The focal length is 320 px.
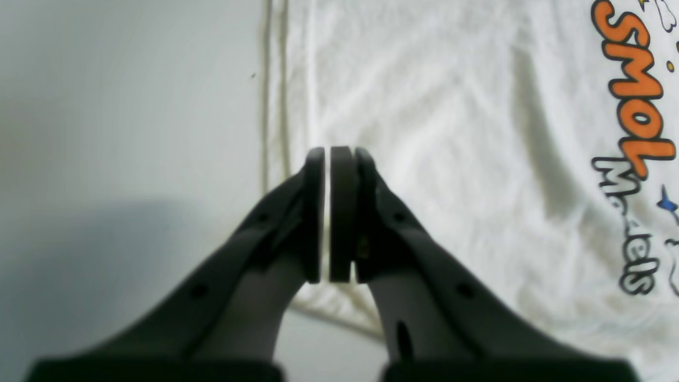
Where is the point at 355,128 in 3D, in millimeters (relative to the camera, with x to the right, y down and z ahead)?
(10, -38, 190)

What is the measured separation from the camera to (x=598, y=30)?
0.799 ft

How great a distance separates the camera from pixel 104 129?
165 millimetres

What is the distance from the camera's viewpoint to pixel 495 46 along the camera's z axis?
0.220m

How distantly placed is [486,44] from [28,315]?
0.308 metres

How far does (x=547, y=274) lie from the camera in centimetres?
20.2

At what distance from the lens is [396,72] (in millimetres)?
201

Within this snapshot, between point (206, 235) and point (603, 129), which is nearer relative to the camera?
point (206, 235)

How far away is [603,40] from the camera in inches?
9.58

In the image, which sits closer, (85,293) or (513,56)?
(85,293)

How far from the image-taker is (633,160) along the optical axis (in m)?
0.230

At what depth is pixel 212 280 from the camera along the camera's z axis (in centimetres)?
6.5

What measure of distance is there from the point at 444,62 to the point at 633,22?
0.183 metres

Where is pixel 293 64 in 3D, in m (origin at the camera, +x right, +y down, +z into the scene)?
(-0.027, -0.075, 0.187)

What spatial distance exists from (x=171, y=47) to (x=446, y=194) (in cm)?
18.3

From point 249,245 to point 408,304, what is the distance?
0.133ft

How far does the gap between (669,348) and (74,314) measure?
0.360m

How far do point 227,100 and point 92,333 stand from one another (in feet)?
0.448

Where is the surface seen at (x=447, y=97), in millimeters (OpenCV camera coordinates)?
(70, -61, 206)

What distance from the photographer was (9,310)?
0.484ft

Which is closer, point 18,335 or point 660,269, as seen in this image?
point 18,335
